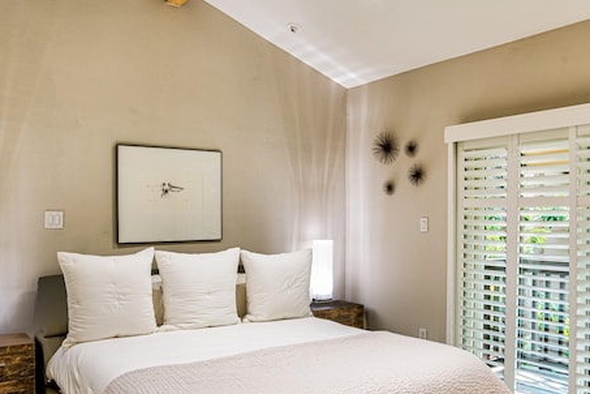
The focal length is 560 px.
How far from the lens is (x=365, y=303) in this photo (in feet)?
16.9

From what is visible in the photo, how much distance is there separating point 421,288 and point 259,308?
143 centimetres

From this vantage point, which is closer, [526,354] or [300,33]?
[526,354]

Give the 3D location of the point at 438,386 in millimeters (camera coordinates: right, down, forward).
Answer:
(686, 907, 2610)

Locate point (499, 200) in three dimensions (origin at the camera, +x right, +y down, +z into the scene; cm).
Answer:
(143, 2, 387)

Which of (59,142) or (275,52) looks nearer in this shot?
(59,142)

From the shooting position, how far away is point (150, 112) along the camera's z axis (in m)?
4.30

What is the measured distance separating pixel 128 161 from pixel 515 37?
9.48ft

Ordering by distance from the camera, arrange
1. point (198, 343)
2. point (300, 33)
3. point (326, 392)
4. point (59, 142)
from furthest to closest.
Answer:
point (300, 33), point (59, 142), point (198, 343), point (326, 392)

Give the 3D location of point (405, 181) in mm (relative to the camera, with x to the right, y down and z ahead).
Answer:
(941, -125, 4731)

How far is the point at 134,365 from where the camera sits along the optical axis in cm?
271

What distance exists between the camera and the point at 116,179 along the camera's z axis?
4.11 m

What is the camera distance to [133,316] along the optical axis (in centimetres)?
343

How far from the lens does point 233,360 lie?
9.06 ft

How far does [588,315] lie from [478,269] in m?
0.83

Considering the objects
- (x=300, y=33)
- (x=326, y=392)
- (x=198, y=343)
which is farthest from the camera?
(x=300, y=33)

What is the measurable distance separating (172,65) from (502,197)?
8.73ft

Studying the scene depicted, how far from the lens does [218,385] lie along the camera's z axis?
2362 millimetres

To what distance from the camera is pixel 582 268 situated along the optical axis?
133 inches

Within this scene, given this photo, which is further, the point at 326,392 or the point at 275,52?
the point at 275,52

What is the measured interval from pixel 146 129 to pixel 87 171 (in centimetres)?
54

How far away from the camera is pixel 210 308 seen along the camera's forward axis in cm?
373

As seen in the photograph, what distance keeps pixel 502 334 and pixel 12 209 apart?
11.3 ft
